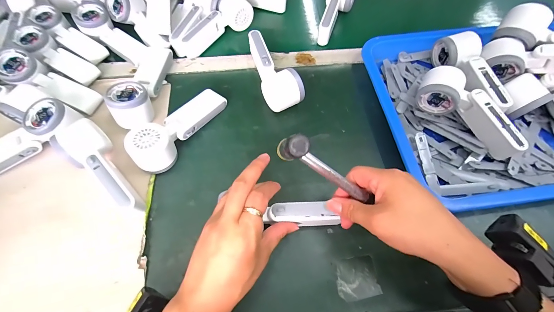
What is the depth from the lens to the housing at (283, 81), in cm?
43.0
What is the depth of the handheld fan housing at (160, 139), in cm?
38.1
